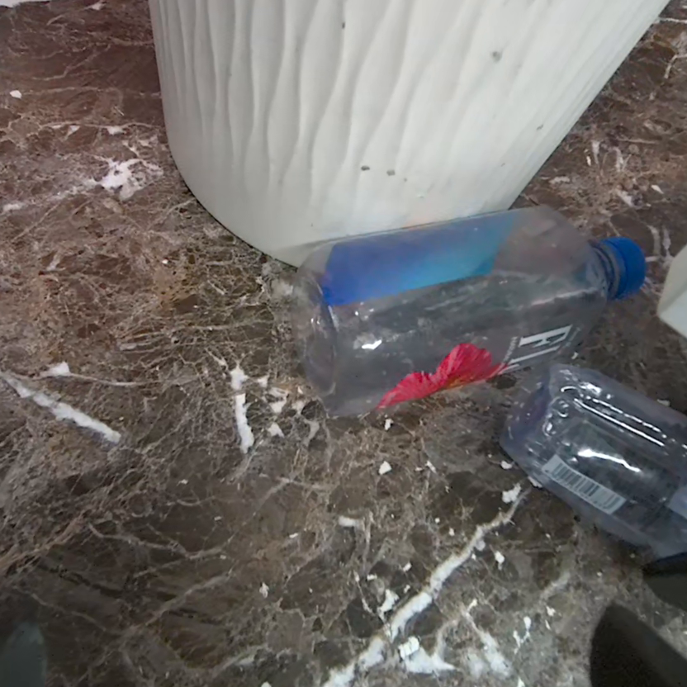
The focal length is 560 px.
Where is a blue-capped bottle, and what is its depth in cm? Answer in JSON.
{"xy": [436, 307], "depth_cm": 22.6}
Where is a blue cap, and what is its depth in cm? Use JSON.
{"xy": [623, 248], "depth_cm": 28.2}
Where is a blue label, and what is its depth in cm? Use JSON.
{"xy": [375, 266], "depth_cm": 23.1}
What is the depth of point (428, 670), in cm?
21.5
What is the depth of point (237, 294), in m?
0.284
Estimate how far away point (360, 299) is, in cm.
22.2
